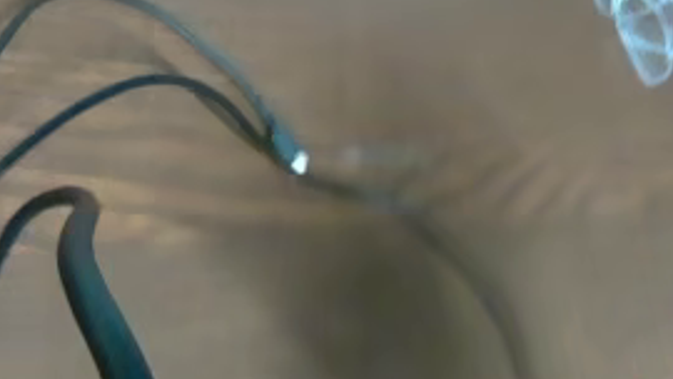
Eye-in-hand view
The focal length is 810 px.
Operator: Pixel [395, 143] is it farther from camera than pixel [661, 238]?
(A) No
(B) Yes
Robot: (A)
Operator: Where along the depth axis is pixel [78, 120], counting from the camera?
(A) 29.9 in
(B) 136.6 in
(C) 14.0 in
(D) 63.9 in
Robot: (C)
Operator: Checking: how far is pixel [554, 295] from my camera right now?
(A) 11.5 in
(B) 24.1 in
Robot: (B)
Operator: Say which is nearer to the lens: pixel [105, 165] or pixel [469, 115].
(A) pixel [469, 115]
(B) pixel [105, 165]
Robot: (B)
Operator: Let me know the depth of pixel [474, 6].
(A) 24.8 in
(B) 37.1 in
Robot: (A)
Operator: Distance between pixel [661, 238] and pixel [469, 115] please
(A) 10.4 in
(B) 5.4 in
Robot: (A)
